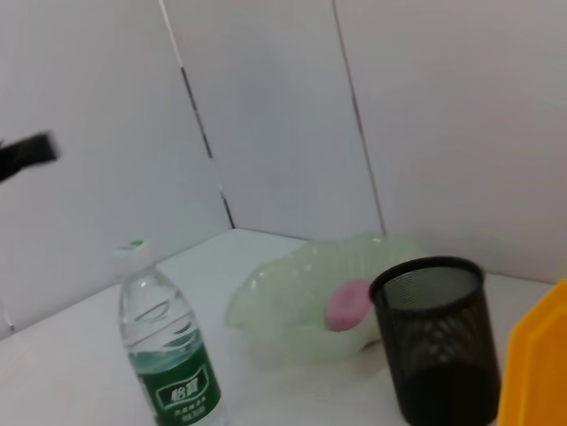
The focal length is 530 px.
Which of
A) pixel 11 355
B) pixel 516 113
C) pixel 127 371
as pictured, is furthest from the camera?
pixel 11 355

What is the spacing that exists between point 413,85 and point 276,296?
27.2 cm

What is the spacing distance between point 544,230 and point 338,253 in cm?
22.3

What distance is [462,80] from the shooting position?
51.7cm

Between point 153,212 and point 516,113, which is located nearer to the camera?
point 516,113

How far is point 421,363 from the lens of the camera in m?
0.367

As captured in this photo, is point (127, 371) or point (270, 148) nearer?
point (127, 371)

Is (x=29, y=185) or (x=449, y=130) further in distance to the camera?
(x=29, y=185)

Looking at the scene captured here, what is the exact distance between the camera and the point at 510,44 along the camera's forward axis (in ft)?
1.534

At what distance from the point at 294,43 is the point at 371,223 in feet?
0.818

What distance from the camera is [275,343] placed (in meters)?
0.556

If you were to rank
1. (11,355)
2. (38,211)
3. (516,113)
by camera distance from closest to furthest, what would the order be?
1. (516,113)
2. (11,355)
3. (38,211)

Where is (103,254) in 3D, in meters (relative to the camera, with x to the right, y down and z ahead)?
(-0.305, 0.065, 0.882)

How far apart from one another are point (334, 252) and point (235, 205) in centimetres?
37.6

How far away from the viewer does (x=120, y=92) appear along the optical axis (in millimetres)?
876

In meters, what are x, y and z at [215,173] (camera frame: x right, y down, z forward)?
(-0.135, -0.075, 0.983)

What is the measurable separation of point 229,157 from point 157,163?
0.402ft

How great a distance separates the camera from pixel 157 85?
0.909 m

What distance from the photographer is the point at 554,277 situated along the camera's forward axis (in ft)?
1.729

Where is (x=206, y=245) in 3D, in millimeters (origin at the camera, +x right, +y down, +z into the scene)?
(-147, 55, 950)

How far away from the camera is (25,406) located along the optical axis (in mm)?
584

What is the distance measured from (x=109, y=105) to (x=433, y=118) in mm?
541

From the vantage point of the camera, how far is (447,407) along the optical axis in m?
0.372
